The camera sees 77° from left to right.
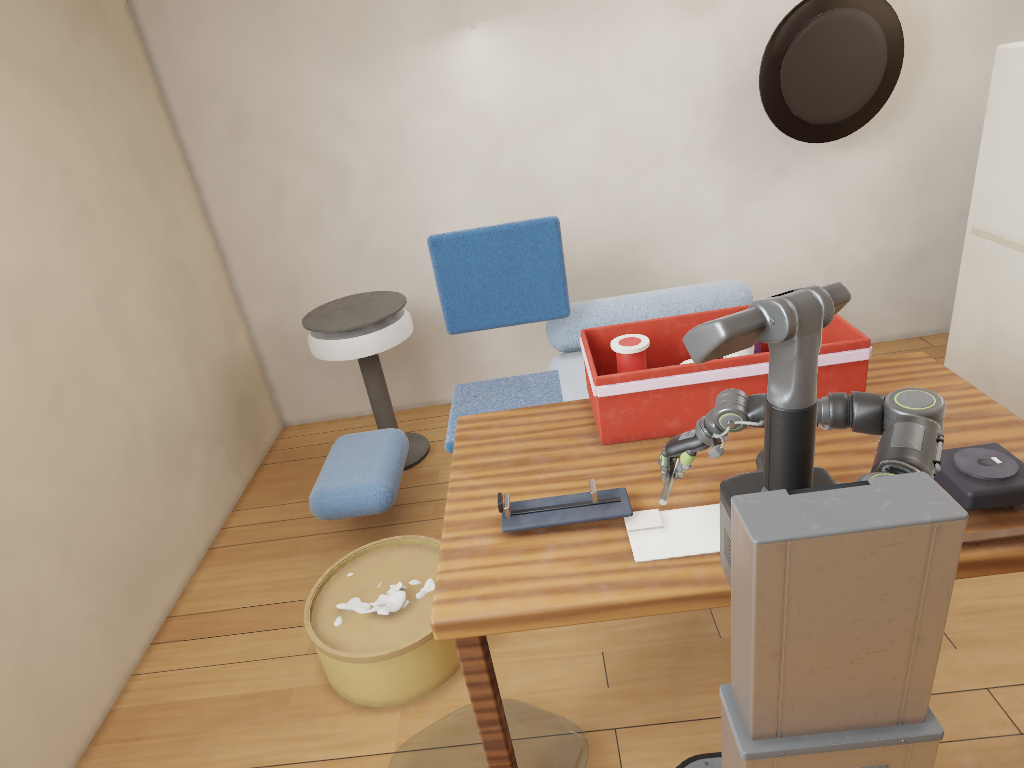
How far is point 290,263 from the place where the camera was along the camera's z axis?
10.840 ft

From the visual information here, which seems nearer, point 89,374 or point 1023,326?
point 89,374

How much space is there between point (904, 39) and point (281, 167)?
9.620ft

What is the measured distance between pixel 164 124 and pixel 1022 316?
3767 mm

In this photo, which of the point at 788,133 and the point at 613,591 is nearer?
the point at 613,591

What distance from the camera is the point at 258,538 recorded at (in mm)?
2812

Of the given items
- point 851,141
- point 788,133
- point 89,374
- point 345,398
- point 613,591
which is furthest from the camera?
point 345,398

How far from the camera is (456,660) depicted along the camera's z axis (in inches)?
79.39

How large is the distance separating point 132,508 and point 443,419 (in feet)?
5.159

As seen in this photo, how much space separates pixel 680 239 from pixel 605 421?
1.879 meters

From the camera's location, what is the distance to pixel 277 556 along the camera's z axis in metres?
2.680

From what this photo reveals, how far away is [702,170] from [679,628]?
215.3cm

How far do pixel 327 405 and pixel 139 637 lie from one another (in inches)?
63.76

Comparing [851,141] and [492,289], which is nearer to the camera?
[492,289]

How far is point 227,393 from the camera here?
10.358 feet

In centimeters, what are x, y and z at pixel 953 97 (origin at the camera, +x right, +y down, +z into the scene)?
(206.0, -133.7, 297.8)

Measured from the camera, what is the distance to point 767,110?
9.095 ft

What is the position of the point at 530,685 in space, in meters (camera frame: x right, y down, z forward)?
(0.056, 0.916, 1.939)

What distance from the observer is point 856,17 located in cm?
259.8

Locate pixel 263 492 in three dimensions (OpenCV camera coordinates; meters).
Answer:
(-1.222, 0.534, 3.140)

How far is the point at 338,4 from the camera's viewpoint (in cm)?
278.9

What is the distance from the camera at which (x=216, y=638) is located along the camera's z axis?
7.595 ft

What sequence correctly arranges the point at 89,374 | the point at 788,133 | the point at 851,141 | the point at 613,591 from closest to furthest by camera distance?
the point at 613,591 → the point at 89,374 → the point at 788,133 → the point at 851,141
